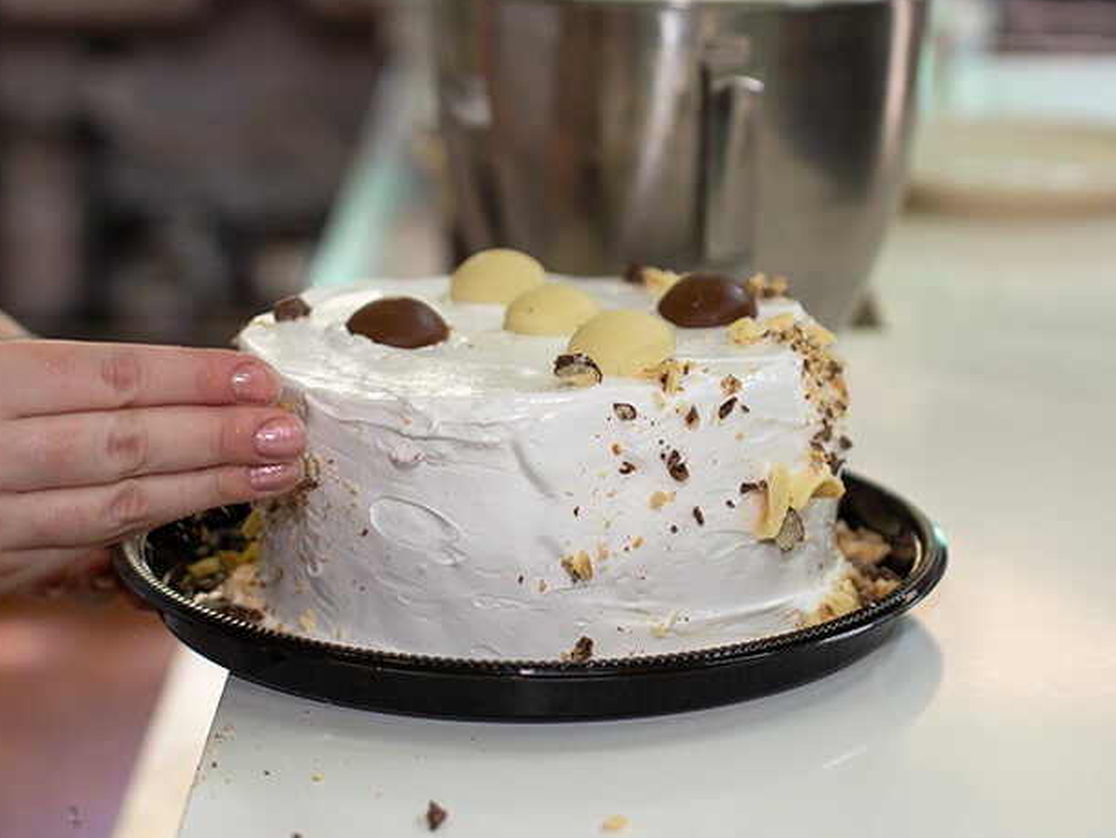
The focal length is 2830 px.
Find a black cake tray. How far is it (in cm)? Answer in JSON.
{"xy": [541, 679], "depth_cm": 100.4}
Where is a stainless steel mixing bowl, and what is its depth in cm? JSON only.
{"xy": [675, 125], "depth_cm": 139.3}
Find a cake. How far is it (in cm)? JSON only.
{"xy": [554, 464], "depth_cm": 104.9}
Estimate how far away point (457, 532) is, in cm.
106.1
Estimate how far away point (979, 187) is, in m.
1.92
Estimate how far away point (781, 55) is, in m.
1.38
